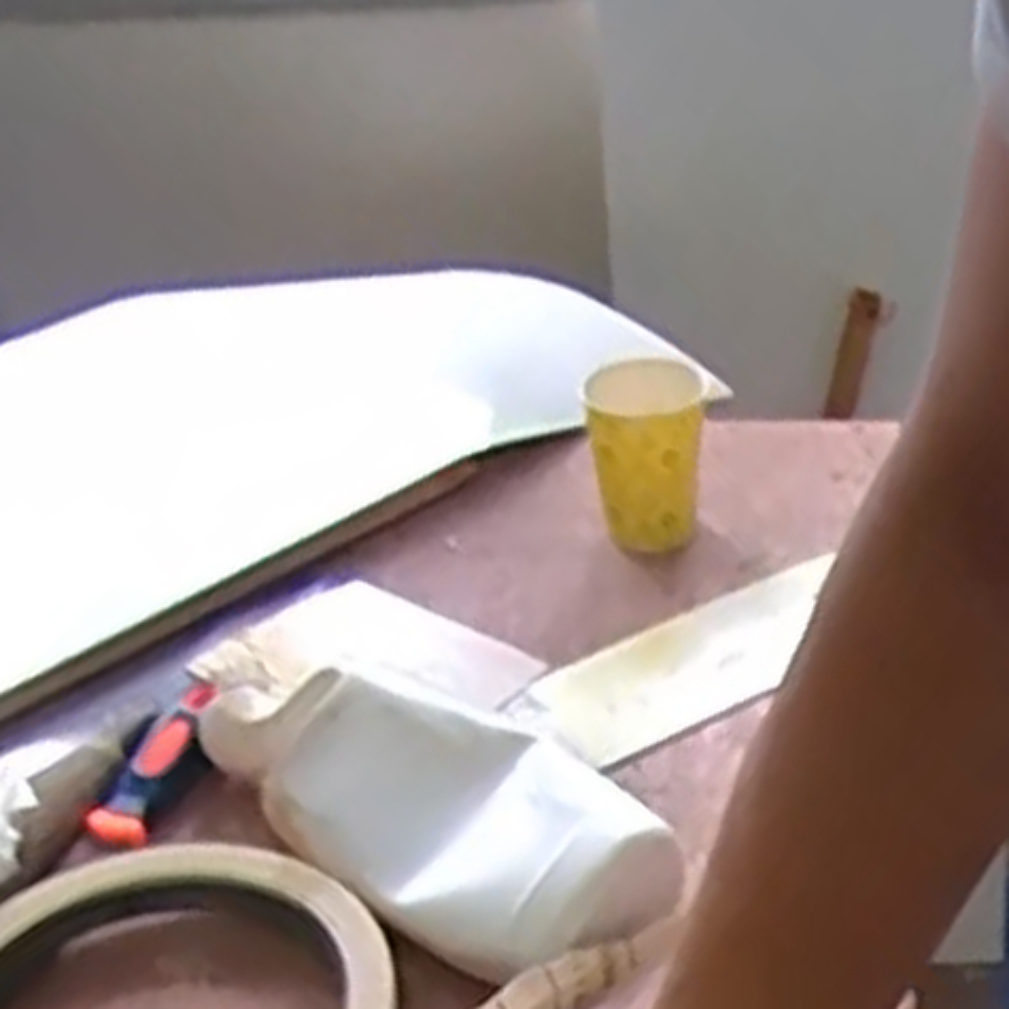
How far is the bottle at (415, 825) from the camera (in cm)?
71.6
